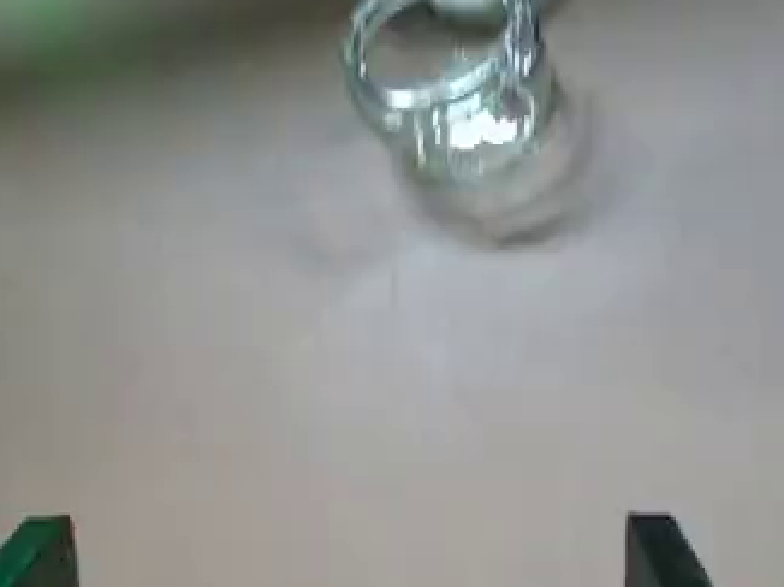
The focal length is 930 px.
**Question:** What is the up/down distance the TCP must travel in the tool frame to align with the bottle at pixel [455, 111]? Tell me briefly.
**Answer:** Move 2.5 inches up.

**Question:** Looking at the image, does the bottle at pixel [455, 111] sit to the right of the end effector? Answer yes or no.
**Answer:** yes

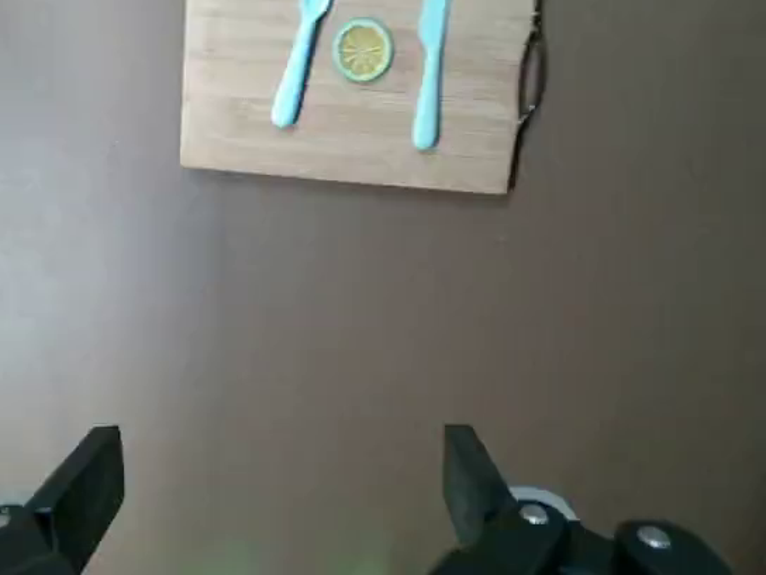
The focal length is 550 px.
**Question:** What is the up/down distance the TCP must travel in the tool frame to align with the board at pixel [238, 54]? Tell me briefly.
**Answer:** Move 7.4 inches up.

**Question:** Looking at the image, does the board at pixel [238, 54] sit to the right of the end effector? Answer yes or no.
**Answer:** no

